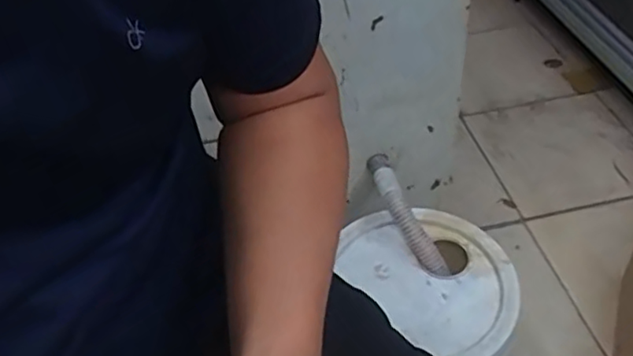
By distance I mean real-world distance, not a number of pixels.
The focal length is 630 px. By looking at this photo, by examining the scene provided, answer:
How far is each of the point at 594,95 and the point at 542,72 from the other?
0.179m

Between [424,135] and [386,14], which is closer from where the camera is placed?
[386,14]

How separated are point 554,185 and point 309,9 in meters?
1.269

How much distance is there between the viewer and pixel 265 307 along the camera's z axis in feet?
1.071

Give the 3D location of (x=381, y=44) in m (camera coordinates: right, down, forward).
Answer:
(0.093, -0.191, 0.900)

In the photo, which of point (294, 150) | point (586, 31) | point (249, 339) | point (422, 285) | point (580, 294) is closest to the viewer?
point (249, 339)

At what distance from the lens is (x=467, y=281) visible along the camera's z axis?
37.41 inches

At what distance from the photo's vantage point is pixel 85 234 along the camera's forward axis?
335mm

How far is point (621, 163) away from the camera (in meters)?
1.587

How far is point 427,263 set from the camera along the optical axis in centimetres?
95.6

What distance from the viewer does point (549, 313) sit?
4.257 ft

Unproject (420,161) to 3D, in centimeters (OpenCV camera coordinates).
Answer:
(17.5, -2.7, 106.2)

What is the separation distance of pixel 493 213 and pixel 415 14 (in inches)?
30.61

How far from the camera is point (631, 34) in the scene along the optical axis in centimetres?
170.6

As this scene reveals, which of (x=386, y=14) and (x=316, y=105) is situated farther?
(x=386, y=14)

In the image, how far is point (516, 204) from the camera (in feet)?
4.894

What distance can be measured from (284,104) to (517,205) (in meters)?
1.195

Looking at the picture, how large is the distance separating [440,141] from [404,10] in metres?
0.261

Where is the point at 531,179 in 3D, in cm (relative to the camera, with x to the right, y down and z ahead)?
(53.1, 0.5, 154.8)

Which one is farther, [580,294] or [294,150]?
[580,294]

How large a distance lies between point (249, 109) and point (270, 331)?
0.154m

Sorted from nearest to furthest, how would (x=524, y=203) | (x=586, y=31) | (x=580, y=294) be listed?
(x=580, y=294), (x=524, y=203), (x=586, y=31)

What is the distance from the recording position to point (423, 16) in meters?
0.867
